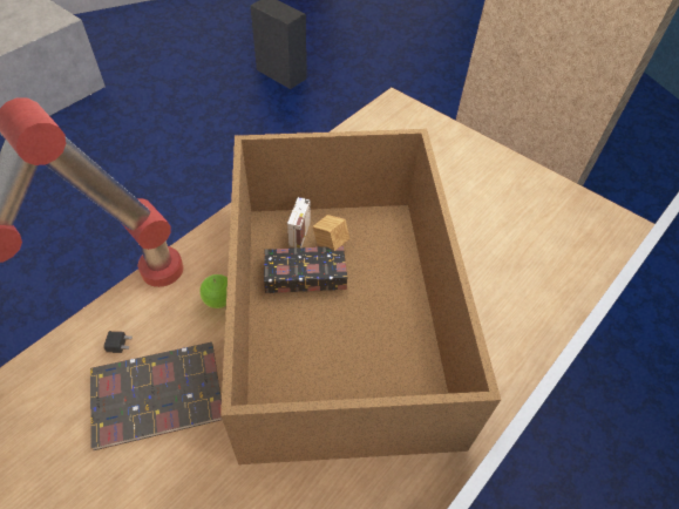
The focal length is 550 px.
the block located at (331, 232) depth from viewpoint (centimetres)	116.0
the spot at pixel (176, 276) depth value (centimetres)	116.0
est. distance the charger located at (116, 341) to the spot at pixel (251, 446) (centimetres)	36.7
